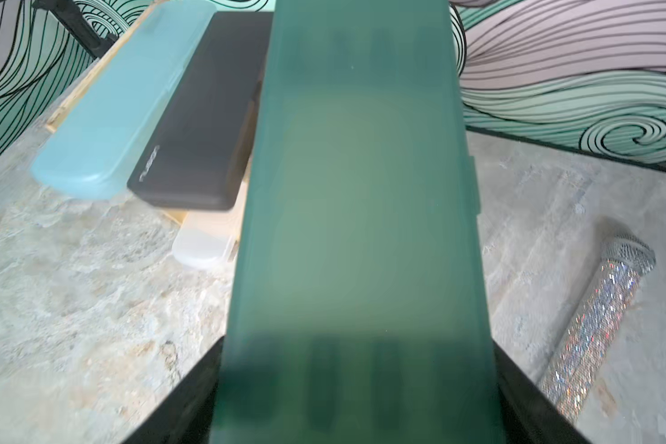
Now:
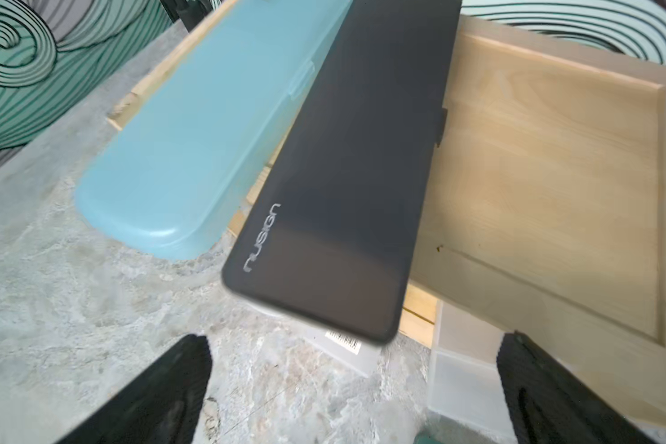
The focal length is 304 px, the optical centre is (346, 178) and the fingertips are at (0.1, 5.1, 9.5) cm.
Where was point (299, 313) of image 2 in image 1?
[173, 196]
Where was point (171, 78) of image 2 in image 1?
[88, 93]
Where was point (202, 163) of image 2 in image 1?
[112, 138]
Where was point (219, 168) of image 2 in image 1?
[124, 136]
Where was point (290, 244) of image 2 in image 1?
[166, 165]
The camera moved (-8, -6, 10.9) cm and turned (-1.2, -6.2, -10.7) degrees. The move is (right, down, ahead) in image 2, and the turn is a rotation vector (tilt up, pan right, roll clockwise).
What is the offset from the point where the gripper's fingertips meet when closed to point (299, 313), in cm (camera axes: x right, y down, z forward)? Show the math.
In image 1: (173, 196)
Lens distortion: small
Corrected for the turn = (173, 196) rotated by (1.2, 6.2, 10.7) degrees = (214, 161)
Shift in y = 161 - 313 = -152 px
Pixels from centre = 161 - 178 = -17 px
Depth = (focal length · move down - pixels from centre · move ahead) / shift = (304 · (-6) - (-17) · 10.9) / (-152) = (-1824 - (-185.3)) / (-152) = -1638.7 / (-152) = 10.8 cm
Right of the camera ≈ -1.7 cm
Down from the camera ≈ 4.5 cm
From the fingertips = (right, down, depth) - fingertips = (-1.7, 4.5, 10.8) - (0.1, 5.1, 9.5) = (-1.8, -0.6, 1.3) cm
Between the fingers? maybe
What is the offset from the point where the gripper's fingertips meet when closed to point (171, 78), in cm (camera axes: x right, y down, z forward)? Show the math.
In image 1: (88, 93)
Lens distortion: small
Corrected for the turn = (88, 93) rotated by (1.2, 6.2, 10.7) degrees = (157, 53)
Shift in y = 53 - 78 = -25 px
Pixels from centre = 53 - 178 = -125 px
Depth = (focal length · move down - pixels from centre · move ahead) / shift = (304 · (-6) - (-125) · 10.9) / (-25) = (-1824 - (-1362.5)) / (-25) = -461.5 / (-25) = 18.5 cm
Right of the camera ≈ -10.7 cm
Down from the camera ≈ -5.6 cm
From the fingertips = (right, down, depth) - fingertips = (-10.7, -5.6, 18.5) - (0.1, 5.1, 9.5) = (-10.8, -10.7, 9.0) cm
Between the fingers? no
